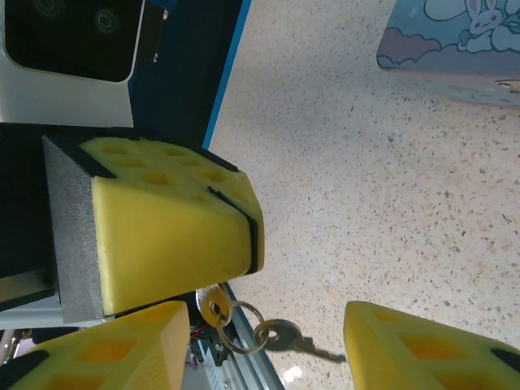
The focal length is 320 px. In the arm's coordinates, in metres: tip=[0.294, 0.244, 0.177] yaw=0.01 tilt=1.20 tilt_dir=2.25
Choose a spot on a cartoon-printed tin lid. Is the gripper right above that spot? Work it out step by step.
Cartoon-printed tin lid: at (452, 36)
Where the gripper would land: (265, 316)
Offset right in the image ≈ 0.032 m
Offset up in the image ≈ 0.131 m
Image right, in the arm's axes = (cos(yaw), sin(yaw)) = (cos(0.01), sin(0.01)) = (1.000, 0.010)
Image up, in the arm's axes = (-sin(yaw), cos(yaw)) = (-0.010, 1.000)
Move = offset right · image right + offset up · image up = 0.032 · (1.000, 0.010) + 0.131 · (-0.010, 1.000) = (0.031, 0.131) m
Goal = tip + move = (0.294, 0.244) + (0.031, 0.131) = (0.325, 0.375) m
Distance to move = √(0.031² + 0.131²) = 0.135 m
Lined up (within 0.02 m)? 0.135 ≥ 0.02, so no
